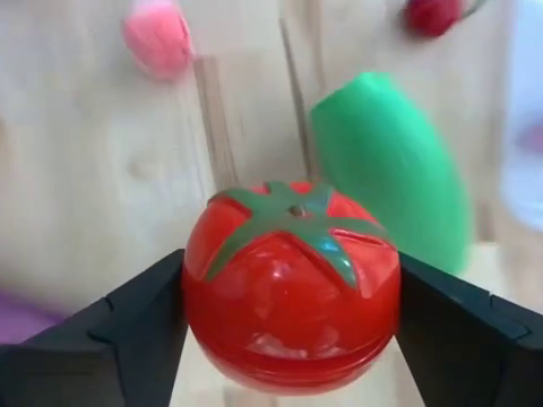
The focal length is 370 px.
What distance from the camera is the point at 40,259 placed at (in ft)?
0.549

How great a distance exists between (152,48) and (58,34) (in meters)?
0.056

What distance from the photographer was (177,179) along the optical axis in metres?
0.174

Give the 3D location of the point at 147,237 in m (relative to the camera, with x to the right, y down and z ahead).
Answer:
(-0.059, 0.016, 0.172)

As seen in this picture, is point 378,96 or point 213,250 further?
point 378,96

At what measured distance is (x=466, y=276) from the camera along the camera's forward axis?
0.618 feet

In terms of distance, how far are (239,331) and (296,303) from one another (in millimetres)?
14

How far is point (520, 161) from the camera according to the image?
0.621 ft

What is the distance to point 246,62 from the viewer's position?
17.7 cm

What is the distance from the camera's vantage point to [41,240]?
167mm

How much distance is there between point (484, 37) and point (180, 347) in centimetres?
20.3

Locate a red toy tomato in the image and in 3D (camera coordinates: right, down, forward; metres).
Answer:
[291,283], at (0.004, 0.016, 0.076)

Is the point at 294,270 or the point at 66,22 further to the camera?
the point at 66,22

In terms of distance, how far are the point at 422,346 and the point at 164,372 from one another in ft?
0.192

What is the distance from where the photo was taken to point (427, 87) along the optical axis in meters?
0.186

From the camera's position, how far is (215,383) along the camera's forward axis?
17.5cm

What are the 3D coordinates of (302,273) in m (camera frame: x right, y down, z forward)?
(0.006, 0.014, 0.076)

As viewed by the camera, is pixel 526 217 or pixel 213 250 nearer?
pixel 213 250
